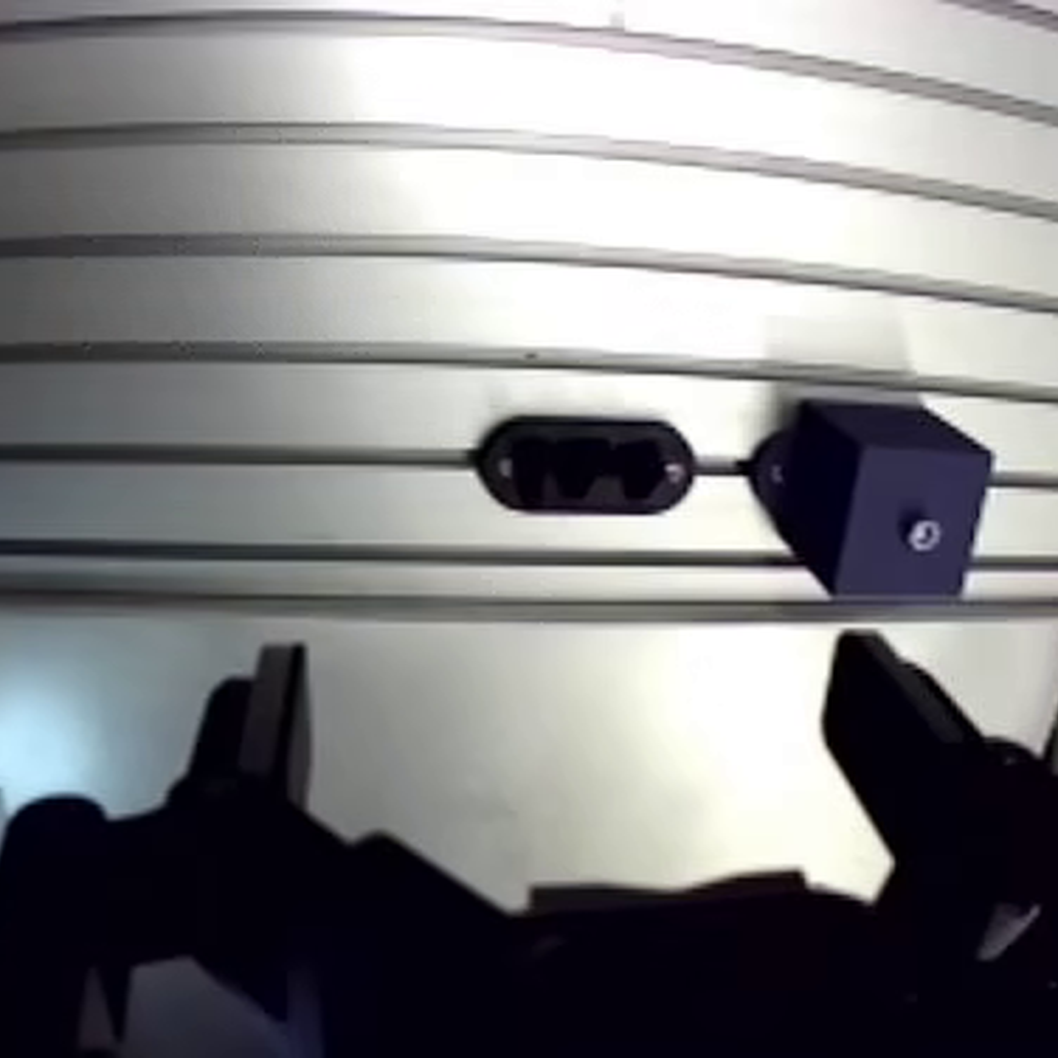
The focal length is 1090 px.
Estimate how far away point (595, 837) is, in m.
0.59
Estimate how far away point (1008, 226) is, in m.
0.47
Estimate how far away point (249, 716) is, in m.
0.14
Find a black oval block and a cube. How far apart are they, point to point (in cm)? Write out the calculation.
Black oval block: pixel (583, 465), depth ≈ 49.2 cm
Cube: pixel (893, 502), depth ≈ 44.9 cm
Offset in the image plane ≈ 13.9 cm
Depth offset = 49.2 - 44.9 = 4.3 cm
Straight-line distance = √(offset in the image plane² + depth offset²) = √(13.9² + 4.3²) = 14.5 cm
